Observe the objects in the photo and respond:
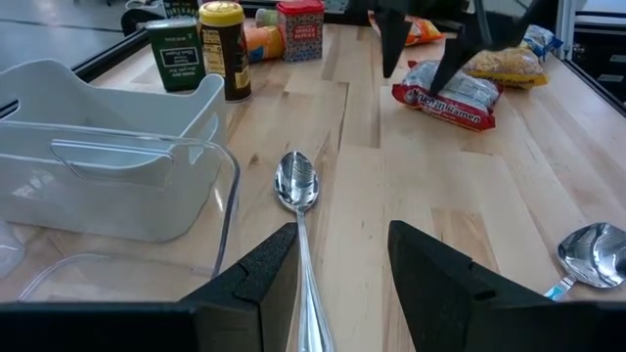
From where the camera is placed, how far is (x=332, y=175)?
0.307 m

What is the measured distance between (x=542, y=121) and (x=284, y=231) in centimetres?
42.5

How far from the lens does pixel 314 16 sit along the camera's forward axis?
46.9 cm

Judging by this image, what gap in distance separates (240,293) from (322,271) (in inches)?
6.88

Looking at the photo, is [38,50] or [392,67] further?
[38,50]

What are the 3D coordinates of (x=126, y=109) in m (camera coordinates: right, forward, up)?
(-0.187, 0.310, 0.069)

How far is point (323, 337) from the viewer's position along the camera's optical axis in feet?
0.633

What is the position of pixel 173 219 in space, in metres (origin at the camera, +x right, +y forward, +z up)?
(-0.108, 0.239, -0.031)

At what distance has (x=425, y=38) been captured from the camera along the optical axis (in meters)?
0.571

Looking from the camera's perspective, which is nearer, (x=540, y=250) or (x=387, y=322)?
(x=387, y=322)

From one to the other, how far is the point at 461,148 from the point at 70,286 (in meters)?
0.369

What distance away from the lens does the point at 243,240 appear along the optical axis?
24.7 cm

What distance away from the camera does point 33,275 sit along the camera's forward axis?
22.1cm

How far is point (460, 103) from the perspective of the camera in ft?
1.187

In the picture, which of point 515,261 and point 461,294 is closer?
point 461,294

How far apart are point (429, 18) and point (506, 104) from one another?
0.171 metres

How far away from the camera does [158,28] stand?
1.226ft

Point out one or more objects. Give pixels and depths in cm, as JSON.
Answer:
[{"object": "spoon", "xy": [296, 186], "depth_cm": 27.2}, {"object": "packet", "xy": [445, 93], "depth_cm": 37.2}]
